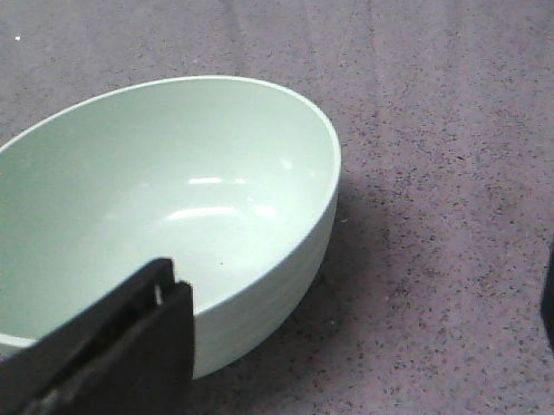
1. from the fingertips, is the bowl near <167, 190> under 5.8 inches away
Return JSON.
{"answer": false}
